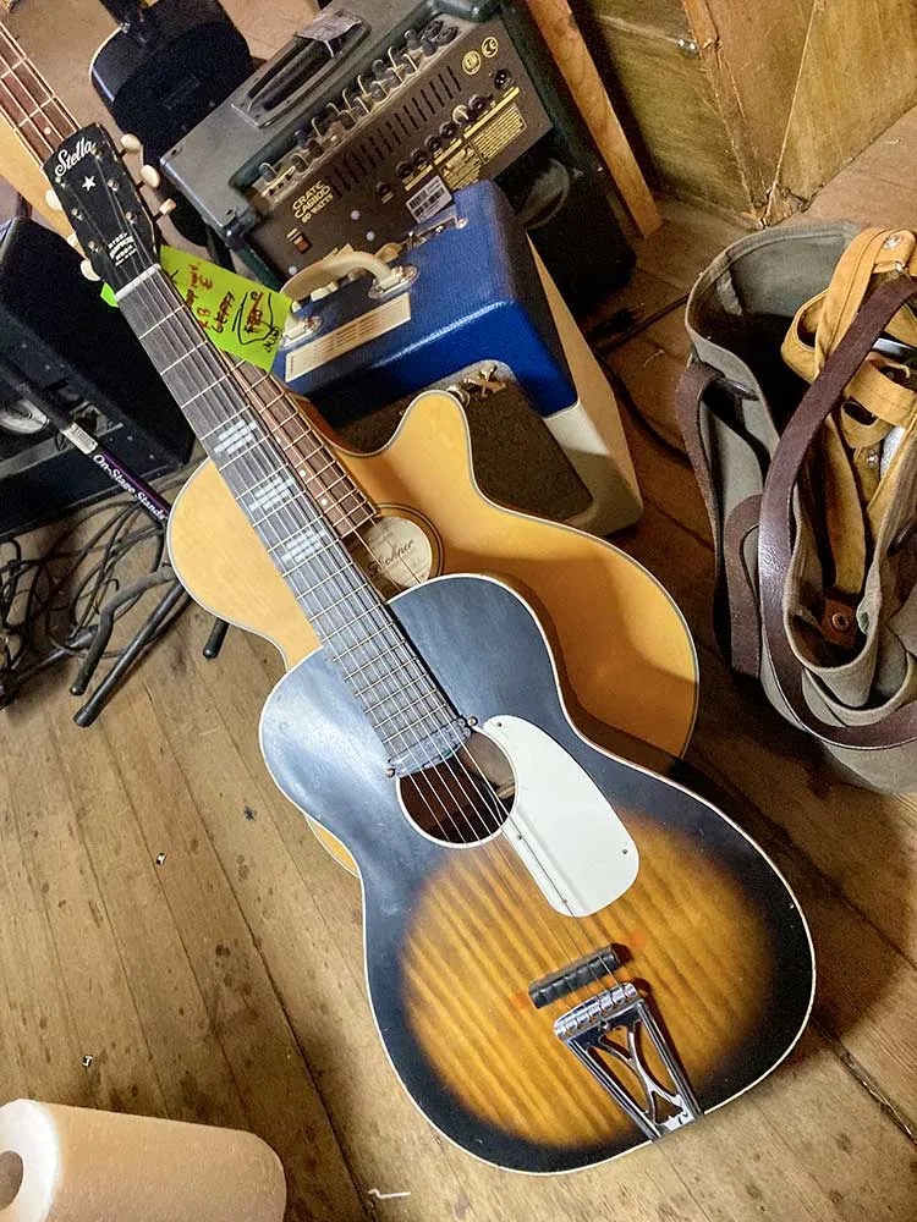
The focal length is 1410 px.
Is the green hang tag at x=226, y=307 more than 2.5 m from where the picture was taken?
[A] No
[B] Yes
[A]
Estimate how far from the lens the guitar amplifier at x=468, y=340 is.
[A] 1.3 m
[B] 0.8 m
[A]
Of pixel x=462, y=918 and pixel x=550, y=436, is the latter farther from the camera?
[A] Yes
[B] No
[A]
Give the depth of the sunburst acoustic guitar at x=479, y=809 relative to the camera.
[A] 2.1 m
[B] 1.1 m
[B]
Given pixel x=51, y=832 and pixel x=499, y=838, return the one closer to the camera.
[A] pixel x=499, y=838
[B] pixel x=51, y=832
[A]
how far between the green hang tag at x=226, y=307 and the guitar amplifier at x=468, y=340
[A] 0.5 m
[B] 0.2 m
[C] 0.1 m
[B]
